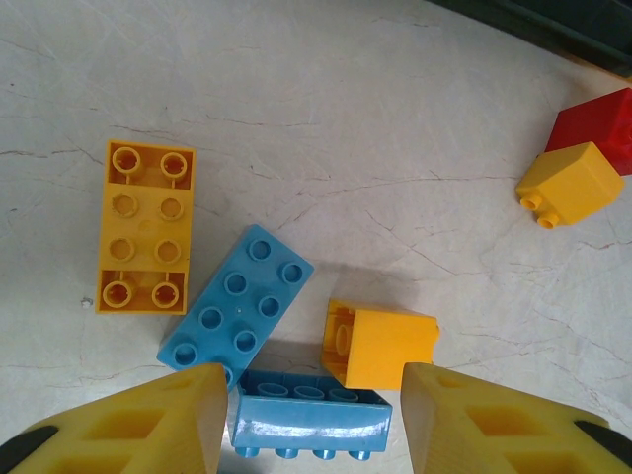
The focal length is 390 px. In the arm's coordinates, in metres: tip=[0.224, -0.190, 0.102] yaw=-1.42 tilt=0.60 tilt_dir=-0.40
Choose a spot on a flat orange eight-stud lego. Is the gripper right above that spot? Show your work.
Flat orange eight-stud lego: at (146, 227)
Spot straight below the gripper: (257, 334)
Offset right in the image ≈ -0.041 m
Offset up in the image ≈ 0.042 m
Image right, in the arm's axes = (cos(yaw), sin(yaw)) = (cos(-1.42), sin(-1.42)) = (0.150, -0.989)
Image up, in the arm's axes = (-sin(yaw), cos(yaw)) = (0.989, 0.150)
Move = offset right * image right + offset up * image up = -0.041 * (0.150, -0.989) + 0.042 * (0.989, 0.150) = (0.035, 0.047) m
New position = tip + move = (0.224, -0.190) + (0.035, 0.047) = (0.259, -0.143) m
Length of the move = sqrt(0.035^2 + 0.047^2) = 0.059 m
Lined up (within 0.02 m)? 0.059 >= 0.02, so no
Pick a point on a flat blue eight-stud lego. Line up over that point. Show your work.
Flat blue eight-stud lego: at (237, 296)
Spot straight below the gripper: (257, 334)
Offset right in the image ≈ -0.008 m
Offset up in the image ≈ 0.015 m
Image right, in the arm's axes = (cos(yaw), sin(yaw)) = (cos(-1.42), sin(-1.42)) = (0.150, -0.989)
Image up, in the arm's axes = (-sin(yaw), cos(yaw)) = (0.989, 0.150)
Move = offset right * image right + offset up * image up = -0.008 * (0.150, -0.989) + 0.015 * (0.989, 0.150) = (0.014, 0.010) m
New position = tip + move = (0.224, -0.190) + (0.014, 0.010) = (0.238, -0.180) m
Length of the move = sqrt(0.014^2 + 0.010^2) = 0.017 m
Lined up before the move (within 0.02 m)? 0.017 < 0.02, so yes
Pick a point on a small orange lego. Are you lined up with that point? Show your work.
Small orange lego: at (380, 344)
Spot straight below the gripper: (257, 334)
Offset right in the image ≈ 0.048 m
Offset up in the image ≈ -0.004 m
Image right, in the arm's axes = (cos(yaw), sin(yaw)) = (cos(-1.42), sin(-1.42)) = (0.150, -0.989)
Image up, in the arm's axes = (-sin(yaw), cos(yaw)) = (0.989, 0.150)
Move = offset right * image right + offset up * image up = 0.048 * (0.150, -0.989) + (-0.004) * (0.989, 0.150) = (0.003, -0.048) m
New position = tip + move = (0.224, -0.190) + (0.003, -0.048) = (0.227, -0.238) m
Length of the move = sqrt(0.003^2 + (-0.048)^2) = 0.048 m
Lined up (within 0.02 m)? 0.048 >= 0.02, so no
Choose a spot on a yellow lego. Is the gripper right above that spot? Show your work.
Yellow lego: at (573, 183)
Spot straight below the gripper: (257, 334)
Offset right in the image ≈ 0.160 m
Offset up in the image ≈ 0.068 m
Image right, in the arm's axes = (cos(yaw), sin(yaw)) = (cos(-1.42), sin(-1.42)) = (0.150, -0.989)
Image up, in the arm's axes = (-sin(yaw), cos(yaw)) = (0.989, 0.150)
Move = offset right * image right + offset up * image up = 0.160 * (0.150, -0.989) + 0.068 * (0.989, 0.150) = (0.091, -0.148) m
New position = tip + move = (0.224, -0.190) + (0.091, -0.148) = (0.315, -0.338) m
Length of the move = sqrt(0.091^2 + (-0.148)^2) = 0.174 m
Lined up (within 0.02 m)? 0.174 >= 0.02, so no
